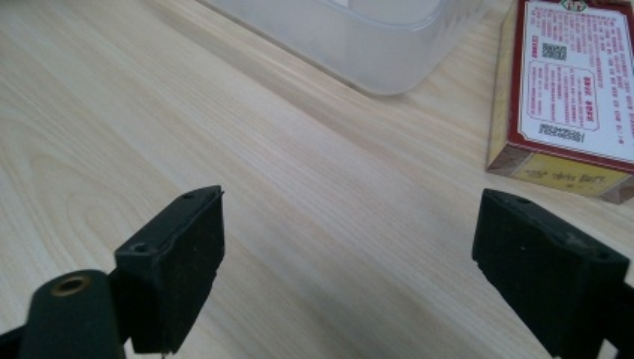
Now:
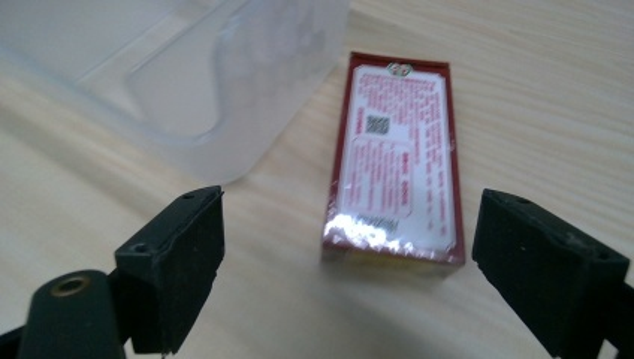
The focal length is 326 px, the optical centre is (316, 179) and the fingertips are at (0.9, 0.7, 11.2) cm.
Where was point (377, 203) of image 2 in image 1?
[560, 116]
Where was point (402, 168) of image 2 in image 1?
[585, 89]
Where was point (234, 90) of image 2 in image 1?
out of view
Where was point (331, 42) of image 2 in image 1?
out of view
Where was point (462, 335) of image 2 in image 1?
out of view
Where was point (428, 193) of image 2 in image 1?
[616, 113]
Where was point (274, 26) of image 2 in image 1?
out of view
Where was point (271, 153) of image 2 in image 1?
[430, 77]
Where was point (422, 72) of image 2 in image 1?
[599, 9]
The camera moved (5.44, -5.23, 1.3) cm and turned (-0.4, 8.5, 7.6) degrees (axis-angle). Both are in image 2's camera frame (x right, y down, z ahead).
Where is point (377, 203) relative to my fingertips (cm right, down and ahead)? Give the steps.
Match in image 1: (560, 116)
Lens distortion: small
Corrected for the turn = (560, 116) rotated by (0.4, -8.5, -7.6) degrees = (483, 93)
Parallax in y = 93 - 203 = -110 px
Pixels from centre = 93 - 179 = -86 px
Depth = (focal length * move down - pixels from centre * move ahead) / parallax = (326 * (-5.23) - (-86) * 1.3) / (-110) = (-1704.98 - (-111.8)) / (-110) = -1593.18 / (-110) = 14.5 cm
Right of the camera = (x - centre x) * depth / focal length = (377 - 316) * 14.5 / 326 = 2.7 cm
Down from the camera = (y - centre y) * depth / focal length = (203 - 179) * 14.5 / 326 = 1.1 cm
From the fingertips = (right, down, depth) - fingertips = (2.7, 1.1, 14.5) - (0.9, 0.7, 11.2) = (1.8, 0.4, 3.3) cm
Is that point where the fingertips would close? no
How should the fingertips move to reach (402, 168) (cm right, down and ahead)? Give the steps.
Match in image 1: (585, 89)
Lens distortion: small
Corrected for the turn = (585, 89) rotated by (0.4, -8.5, -7.6) degrees = (500, 67)
Parallax in y = 67 - 168 = -101 px
Pixels from centre = 67 - 179 = -112 px
Depth = (focal length * move down - pixels from centre * move ahead) / parallax = (326 * (-5.23) - (-112) * 1.3) / (-101) = (-1704.98 - (-145.6)) / (-101) = -1559.38 / (-101) = 15.4 cm
Right of the camera = (x - centre x) * depth / focal length = (402 - 316) * 15.4 / 326 = 4.1 cm
Down from the camera = (y - centre y) * depth / focal length = (168 - 179) * 15.4 / 326 = -0.5 cm
From the fingertips = (right, down, depth) - fingertips = (4.1, -0.5, 15.4) - (0.9, 0.7, 11.2) = (3.2, -1.2, 4.2) cm
Is that point where the fingertips would close? no
